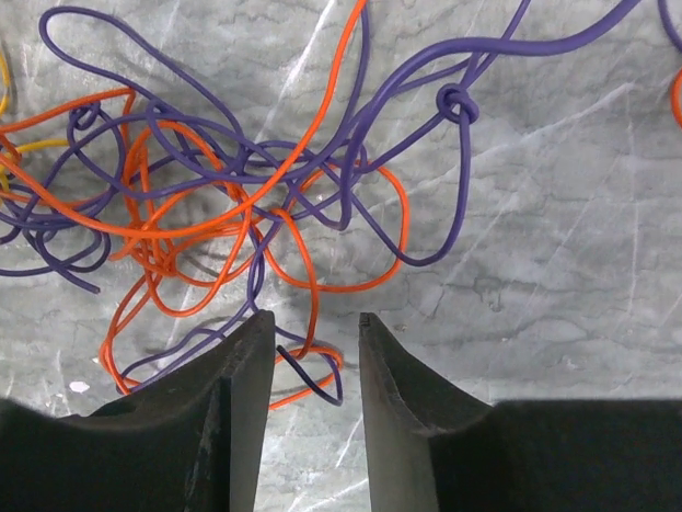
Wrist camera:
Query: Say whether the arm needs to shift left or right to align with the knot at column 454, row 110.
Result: Right.
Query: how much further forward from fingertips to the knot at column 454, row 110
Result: About 41 millimeters.
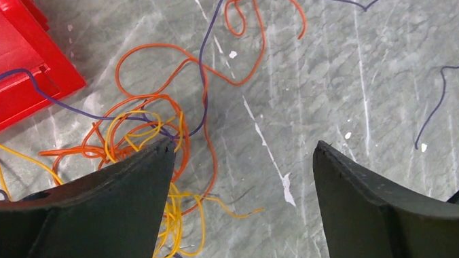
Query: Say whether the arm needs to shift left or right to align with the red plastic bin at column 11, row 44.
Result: Left.
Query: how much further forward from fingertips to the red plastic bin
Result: About 82 millimeters.
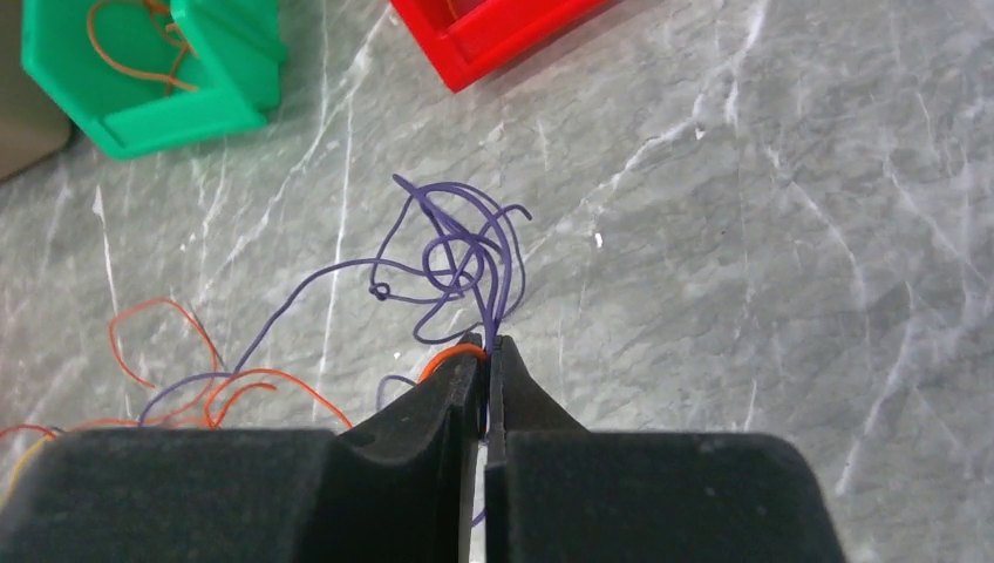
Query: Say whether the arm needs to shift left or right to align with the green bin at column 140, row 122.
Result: Left.
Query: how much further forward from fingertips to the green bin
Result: About 188 millimeters.
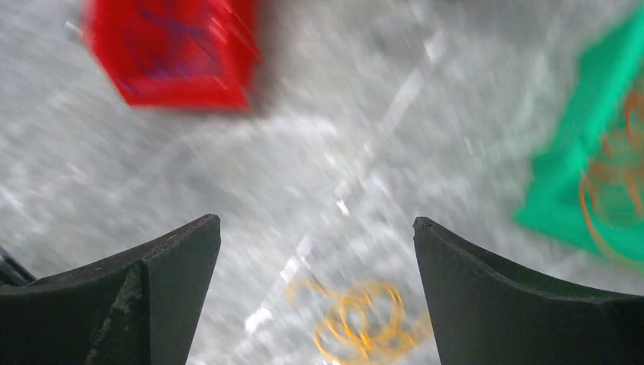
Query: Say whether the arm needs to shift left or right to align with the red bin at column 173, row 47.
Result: Left.
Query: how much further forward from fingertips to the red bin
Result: About 205 millimeters.
